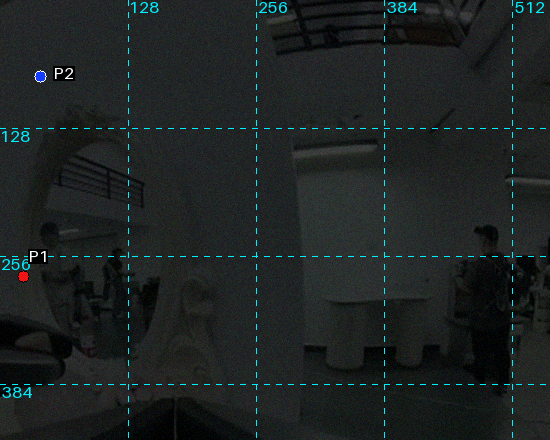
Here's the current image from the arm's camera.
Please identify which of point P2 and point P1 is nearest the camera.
Of point P2 and point P1, the shallower in depth is point P1.
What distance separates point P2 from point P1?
The vector from point P2 to point P1 has a length of 0.64 m.
